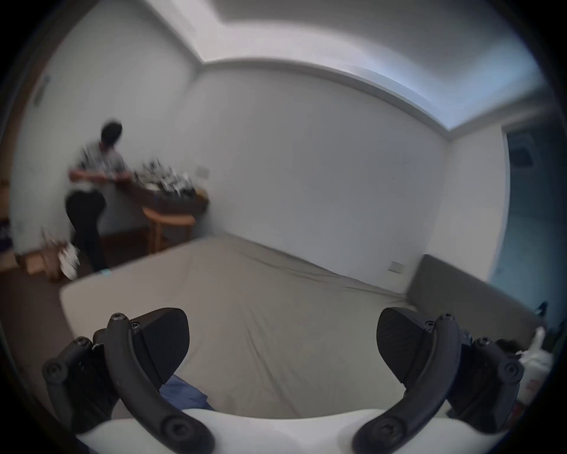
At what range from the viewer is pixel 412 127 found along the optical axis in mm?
1194

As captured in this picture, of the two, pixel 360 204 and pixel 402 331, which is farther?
pixel 360 204

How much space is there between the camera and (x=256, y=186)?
152.0cm

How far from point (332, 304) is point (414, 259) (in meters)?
1.107

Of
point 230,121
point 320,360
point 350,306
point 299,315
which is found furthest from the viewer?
point 230,121

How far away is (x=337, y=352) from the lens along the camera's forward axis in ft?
1.815

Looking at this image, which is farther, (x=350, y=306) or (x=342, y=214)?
(x=342, y=214)

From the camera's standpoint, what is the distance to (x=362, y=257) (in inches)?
56.68

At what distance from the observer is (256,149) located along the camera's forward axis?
4.832ft

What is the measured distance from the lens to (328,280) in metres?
1.282

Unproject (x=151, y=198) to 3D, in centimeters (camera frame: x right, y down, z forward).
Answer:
(-105.6, -23.4, 106.3)

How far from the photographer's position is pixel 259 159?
1481 millimetres

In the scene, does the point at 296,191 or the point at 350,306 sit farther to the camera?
the point at 296,191

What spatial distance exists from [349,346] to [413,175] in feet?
5.171

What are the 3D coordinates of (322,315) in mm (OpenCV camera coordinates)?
(208, 472, 805)

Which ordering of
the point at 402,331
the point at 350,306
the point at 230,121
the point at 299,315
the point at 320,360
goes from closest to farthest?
the point at 402,331 → the point at 320,360 → the point at 299,315 → the point at 350,306 → the point at 230,121

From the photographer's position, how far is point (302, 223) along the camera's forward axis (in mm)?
1495

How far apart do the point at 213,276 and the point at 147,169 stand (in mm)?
1520

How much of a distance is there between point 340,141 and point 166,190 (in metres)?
1.653

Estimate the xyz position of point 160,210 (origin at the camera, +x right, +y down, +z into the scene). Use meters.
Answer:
(-0.949, -0.131, 1.061)

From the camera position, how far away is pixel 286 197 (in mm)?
1489

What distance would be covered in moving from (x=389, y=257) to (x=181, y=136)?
263.7cm

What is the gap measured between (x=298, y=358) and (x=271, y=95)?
2.047m
